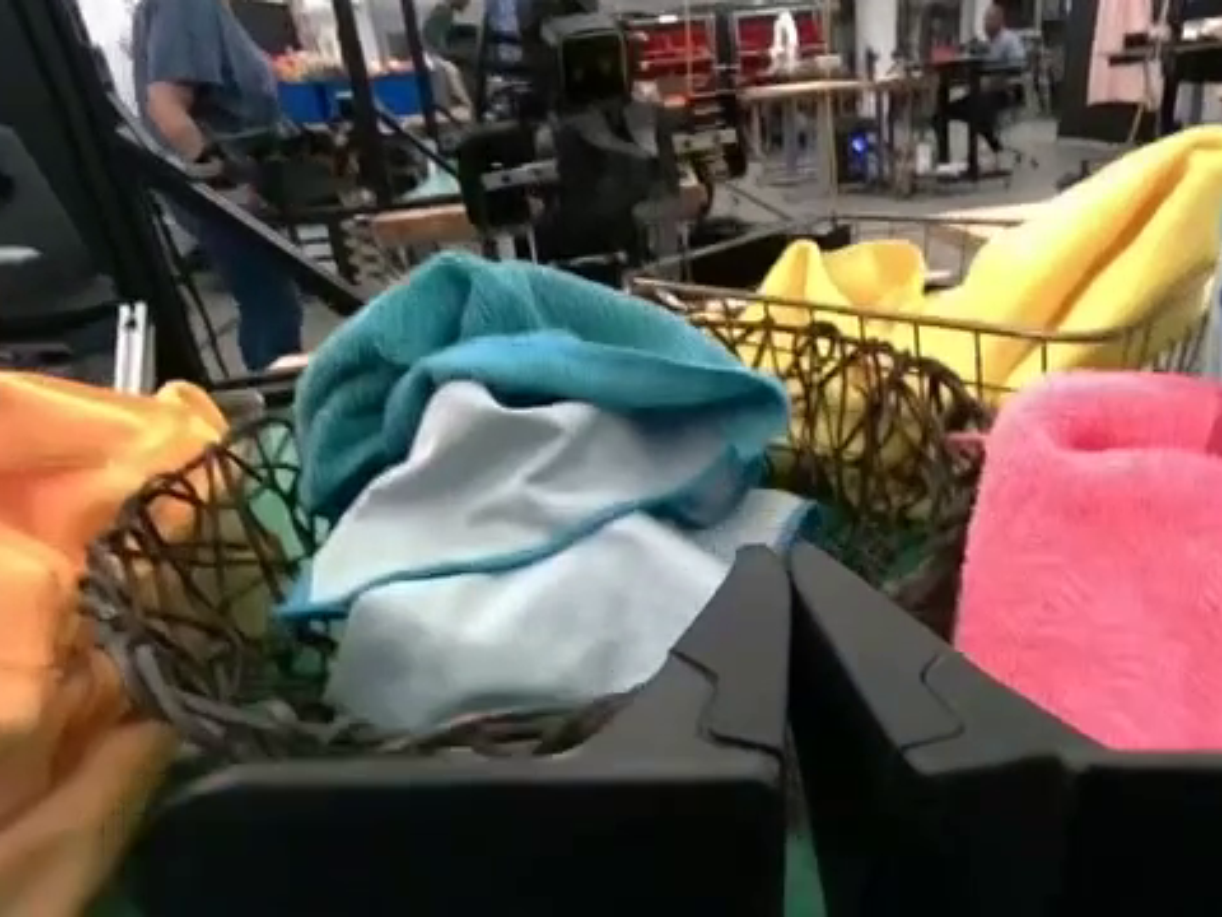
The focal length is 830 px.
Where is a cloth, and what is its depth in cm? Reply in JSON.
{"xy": [1195, 607], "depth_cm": 19.9}
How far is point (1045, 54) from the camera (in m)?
4.971
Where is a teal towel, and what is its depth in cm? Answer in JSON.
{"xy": [510, 327], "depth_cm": 32.0}
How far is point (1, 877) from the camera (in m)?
0.241
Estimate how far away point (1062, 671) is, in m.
0.194
